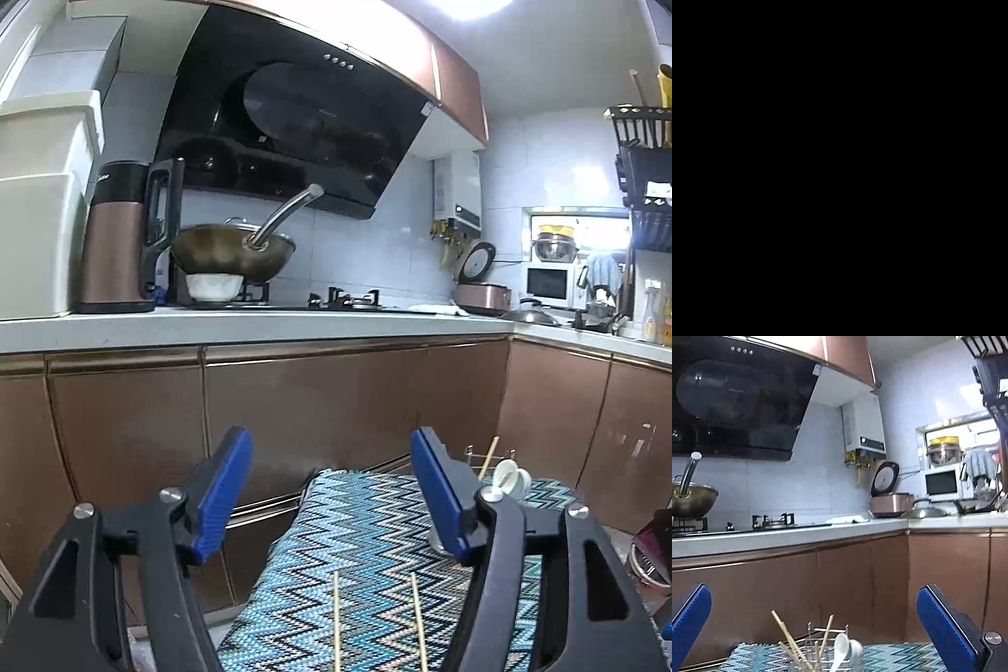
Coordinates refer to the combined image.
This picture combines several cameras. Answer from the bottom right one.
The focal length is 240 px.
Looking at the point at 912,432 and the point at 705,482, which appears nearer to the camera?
the point at 705,482

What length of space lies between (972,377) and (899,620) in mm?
1716

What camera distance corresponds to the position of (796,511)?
145.2cm

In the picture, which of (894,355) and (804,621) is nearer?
(804,621)

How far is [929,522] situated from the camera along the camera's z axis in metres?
1.15

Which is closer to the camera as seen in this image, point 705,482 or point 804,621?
point 804,621

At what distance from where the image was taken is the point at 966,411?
1507 millimetres

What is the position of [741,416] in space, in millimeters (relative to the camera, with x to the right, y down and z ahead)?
(-450, -414, 1016)

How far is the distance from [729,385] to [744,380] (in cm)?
7.5

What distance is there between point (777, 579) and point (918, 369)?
6.277 ft

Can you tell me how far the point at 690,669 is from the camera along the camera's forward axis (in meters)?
0.47

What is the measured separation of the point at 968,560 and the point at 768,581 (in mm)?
874

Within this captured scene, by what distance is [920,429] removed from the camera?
1.80m

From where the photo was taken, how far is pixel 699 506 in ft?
2.46

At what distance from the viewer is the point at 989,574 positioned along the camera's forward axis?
91.0cm

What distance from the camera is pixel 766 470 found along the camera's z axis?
134.4 cm

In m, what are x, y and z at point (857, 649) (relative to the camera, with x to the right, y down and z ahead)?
(0.038, 0.263, 0.382)
